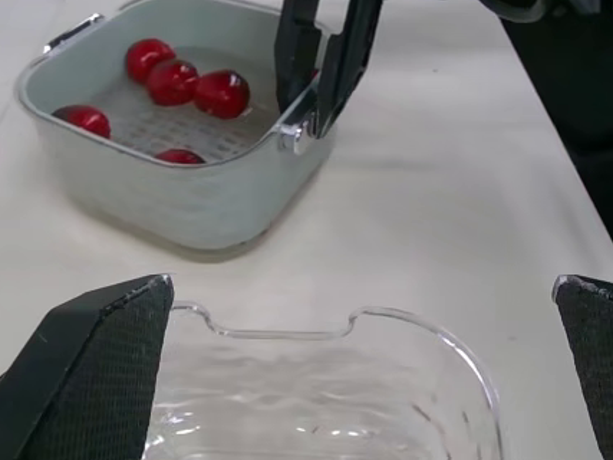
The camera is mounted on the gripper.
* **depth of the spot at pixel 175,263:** 0.305 meters
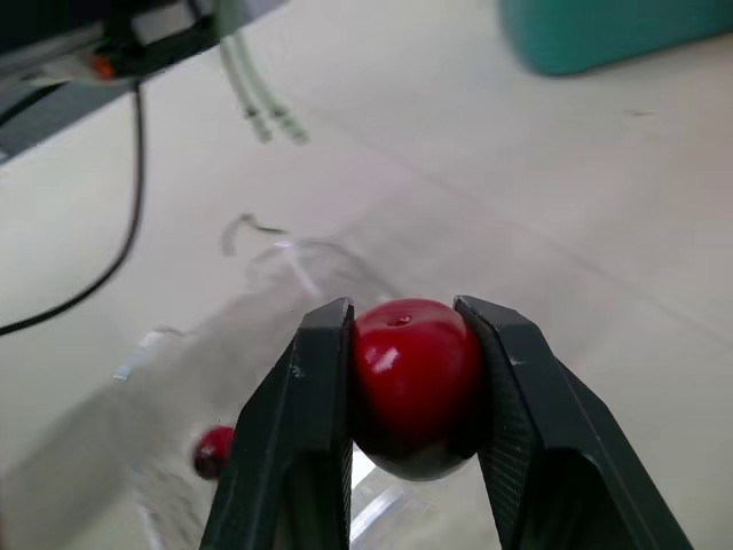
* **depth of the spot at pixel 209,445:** 0.247 meters
